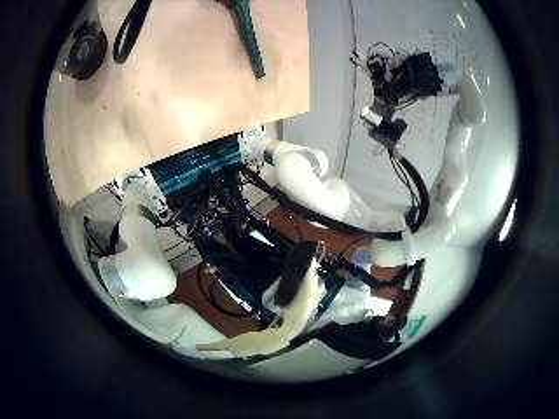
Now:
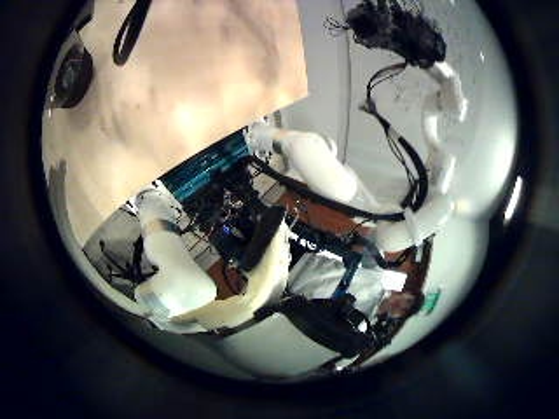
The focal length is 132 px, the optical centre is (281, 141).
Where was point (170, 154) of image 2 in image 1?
[164, 145]
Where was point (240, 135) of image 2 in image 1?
[234, 139]
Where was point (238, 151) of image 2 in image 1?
[230, 155]
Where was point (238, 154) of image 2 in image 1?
[230, 159]
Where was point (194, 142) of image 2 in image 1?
[188, 138]
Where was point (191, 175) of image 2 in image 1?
[179, 170]
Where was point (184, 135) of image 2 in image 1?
[179, 129]
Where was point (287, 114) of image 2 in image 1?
[289, 127]
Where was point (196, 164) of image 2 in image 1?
[187, 161]
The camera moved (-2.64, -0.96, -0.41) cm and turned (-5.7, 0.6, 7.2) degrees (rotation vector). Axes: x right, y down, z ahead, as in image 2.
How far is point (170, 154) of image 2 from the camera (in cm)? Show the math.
Match in image 1: (164, 145)
Lens distortion: too large to triangulate
Depth by eye ≈ 26.7 cm
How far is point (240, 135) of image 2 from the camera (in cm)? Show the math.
Match in image 1: (234, 139)
Lens distortion: small
Without the rotation = (234, 139) rotated by (5.7, -0.6, -7.2) degrees = (232, 132)
Disparity in x = 232 - 240 = -8 px, too small to triangulate
Depth by eye ≈ 48.3 cm
